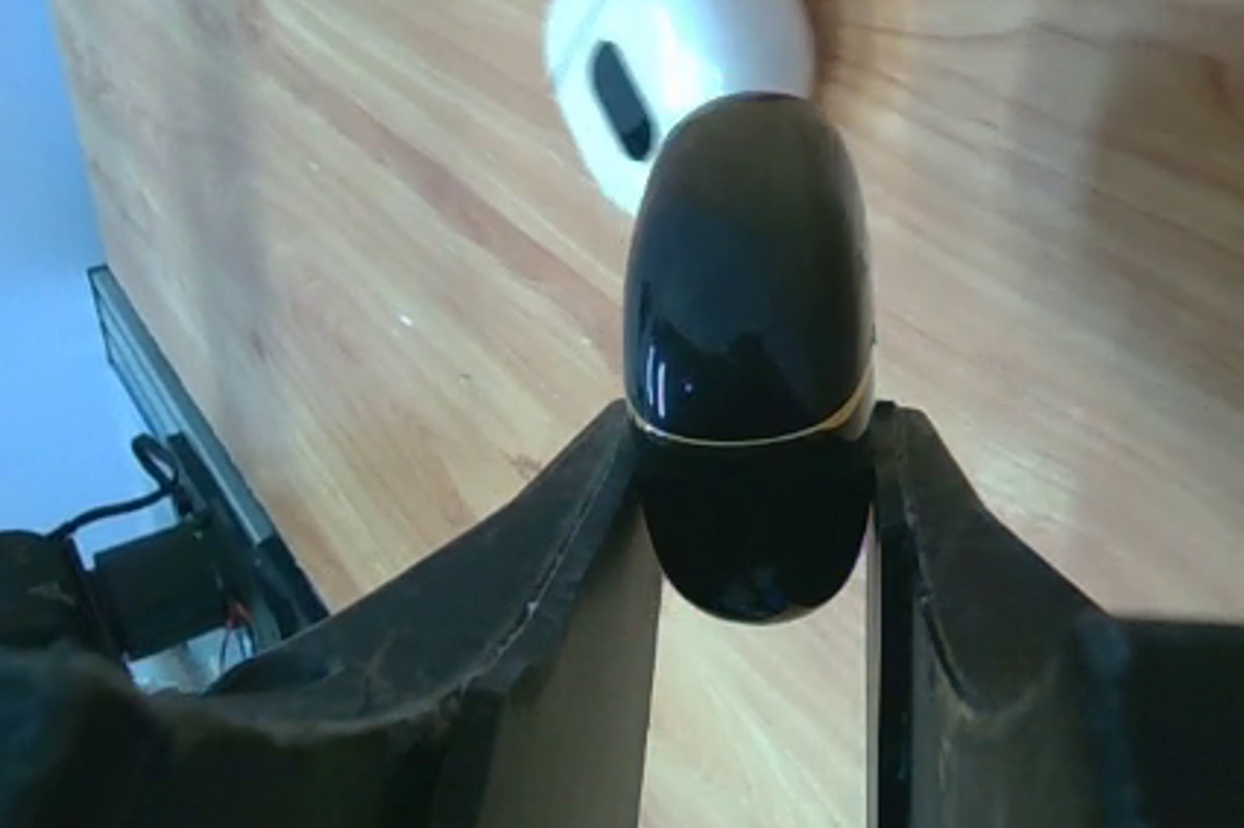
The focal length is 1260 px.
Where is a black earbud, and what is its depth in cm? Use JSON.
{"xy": [744, 291], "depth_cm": 11.5}
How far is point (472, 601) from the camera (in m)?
0.087
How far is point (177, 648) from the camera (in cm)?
66.4
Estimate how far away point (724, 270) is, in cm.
11.6
